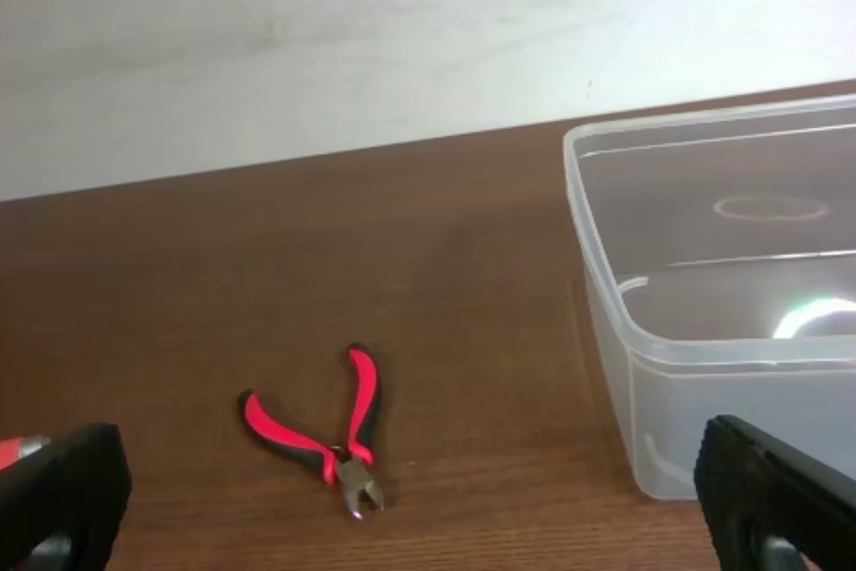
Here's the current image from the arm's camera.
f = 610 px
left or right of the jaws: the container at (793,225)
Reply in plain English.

To line up with the container, the gripper must shift right.

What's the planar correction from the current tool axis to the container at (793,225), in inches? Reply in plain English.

The sideways and vertical offset from the gripper's axis to the container at (793,225) is 8.9 inches to the right and 3.2 inches down.

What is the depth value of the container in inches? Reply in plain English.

The container appears at a camera distance of 14.3 inches.

